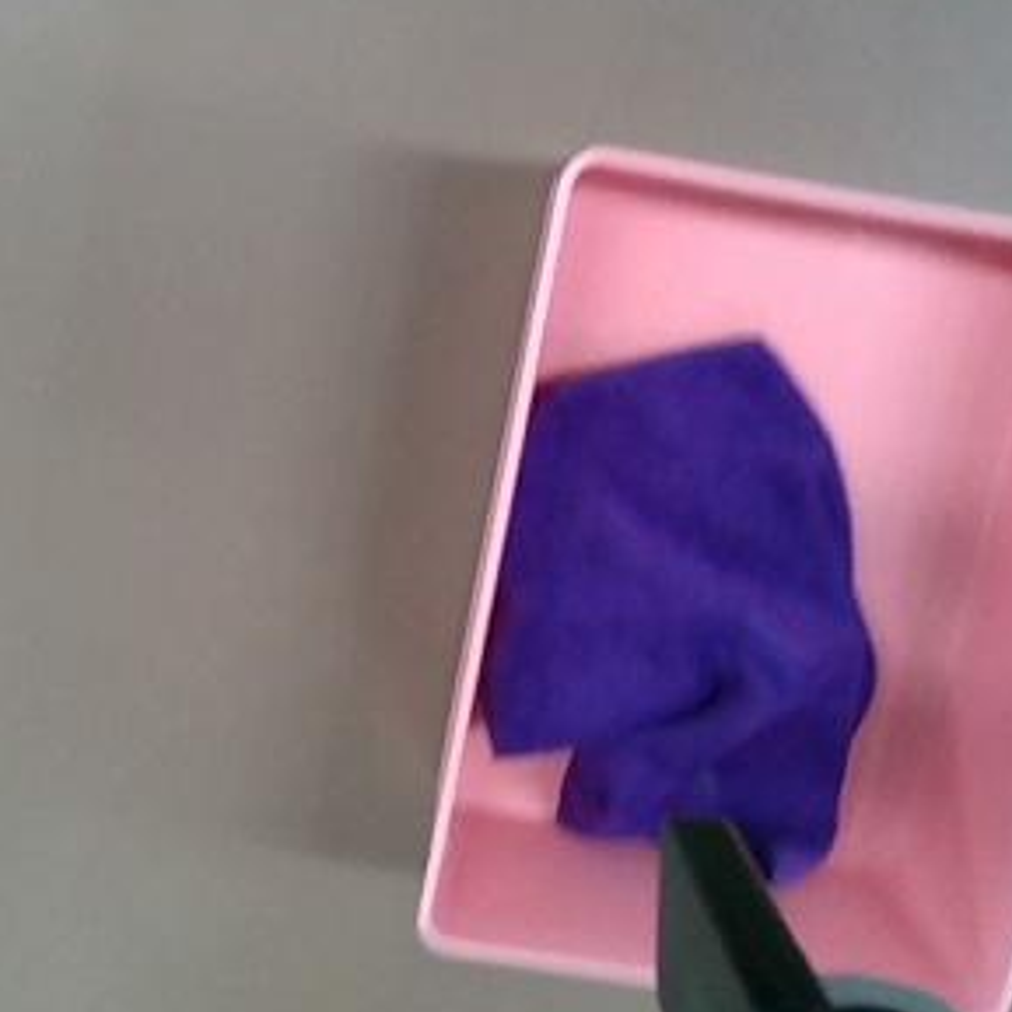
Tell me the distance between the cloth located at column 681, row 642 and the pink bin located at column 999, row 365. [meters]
Estimated: 0.185 m.
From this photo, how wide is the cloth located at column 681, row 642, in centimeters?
16.3 cm or so.
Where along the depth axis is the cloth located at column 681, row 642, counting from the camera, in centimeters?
I'd estimate 58.9 cm.
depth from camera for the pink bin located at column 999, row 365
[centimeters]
Around 59.2 cm.
